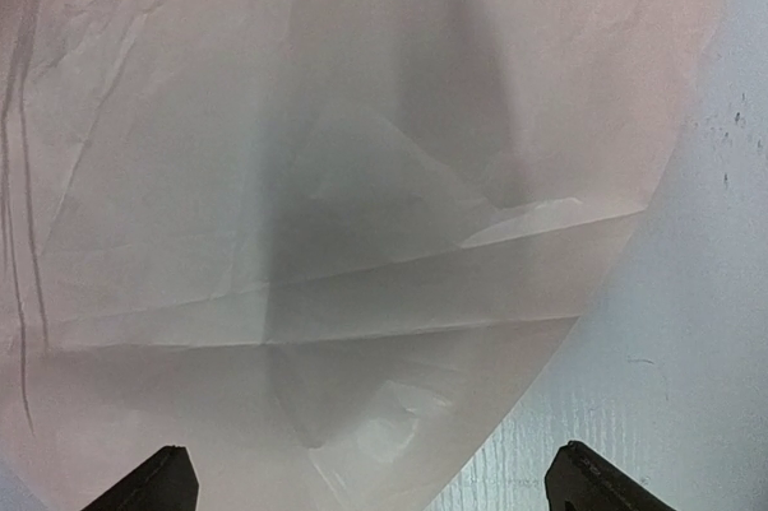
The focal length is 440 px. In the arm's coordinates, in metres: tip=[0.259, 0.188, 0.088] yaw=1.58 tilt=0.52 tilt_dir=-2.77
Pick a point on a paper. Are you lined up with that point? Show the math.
Paper: at (305, 199)
Going straight down, the gripper lands at: (420, 377)
Offset right in the picture: about -0.050 m
Offset up in the picture: about 0.078 m
Picture right, in the arm's axes = (cos(yaw), sin(yaw)) = (cos(1.58), sin(1.58)) = (-0.009, 1.000)
Picture up, in the arm's axes = (-sin(yaw), cos(yaw)) = (-1.000, -0.009)
Move = offset right * picture right + offset up * picture up = -0.050 * (-0.009, 1.000) + 0.078 * (-1.000, -0.009) = (-0.078, -0.051) m
Goal = tip + move = (0.259, 0.188) + (-0.078, -0.051) = (0.181, 0.137) m
Length of the move = sqrt((-0.078)^2 + (-0.051)^2) = 0.093 m
Lined up (within 0.02 m)? 0.093 >= 0.02, so no
